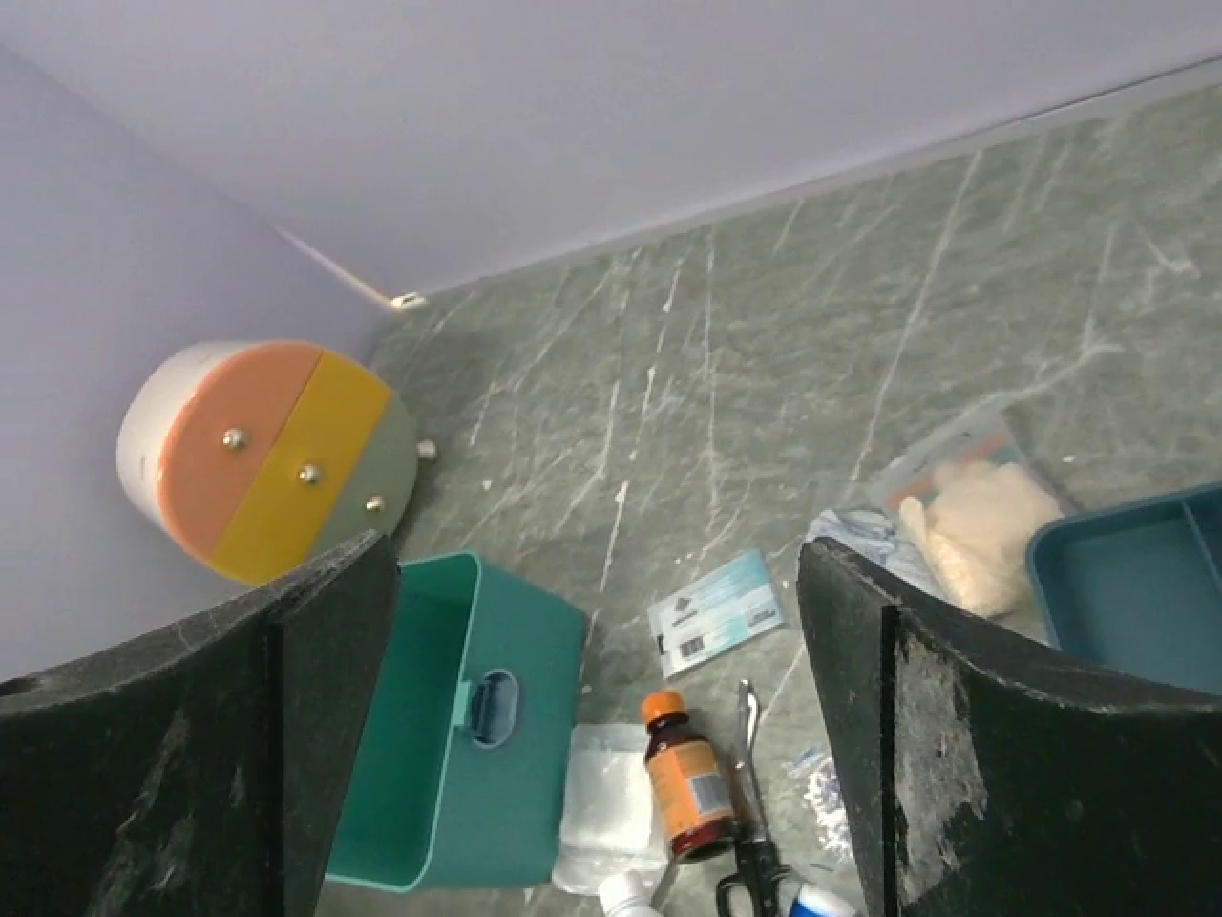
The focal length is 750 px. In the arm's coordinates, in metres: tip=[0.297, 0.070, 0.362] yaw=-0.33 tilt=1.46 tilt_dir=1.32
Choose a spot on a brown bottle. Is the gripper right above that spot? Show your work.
Brown bottle: at (690, 784)
Spot straight below the gripper: (1007, 774)
Error right in the image ~ -0.171 m
Error up in the image ~ 0.005 m
Image right, in the arm's axes = (cos(yaw), sin(yaw)) = (cos(-0.33), sin(-0.33)) = (0.946, -0.324)
Image up, in the arm's axes = (-sin(yaw), cos(yaw)) = (0.324, 0.946)
Move = error right * image right + error up * image up = -0.171 * (0.946, -0.324) + 0.005 * (0.324, 0.946) = (-0.160, 0.060) m
New position = tip + move = (0.297, 0.070) + (-0.160, 0.060) = (0.137, 0.130) m
Distance to move = sqrt((-0.160)**2 + 0.060**2) = 0.171 m
Lined up (within 0.02 m)? 0.171 >= 0.02, so no
